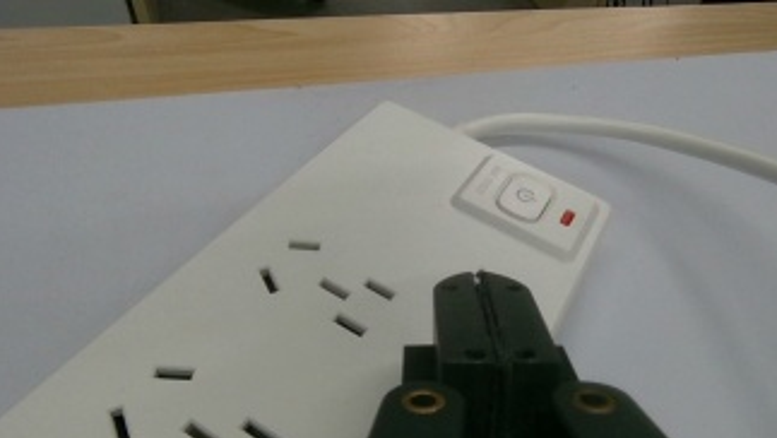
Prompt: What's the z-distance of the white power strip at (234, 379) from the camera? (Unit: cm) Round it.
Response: ~11 centimeters

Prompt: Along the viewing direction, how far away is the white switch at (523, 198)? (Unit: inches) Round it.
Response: ~6 inches

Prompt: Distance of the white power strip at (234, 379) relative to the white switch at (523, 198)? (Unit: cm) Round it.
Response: ~9 centimeters

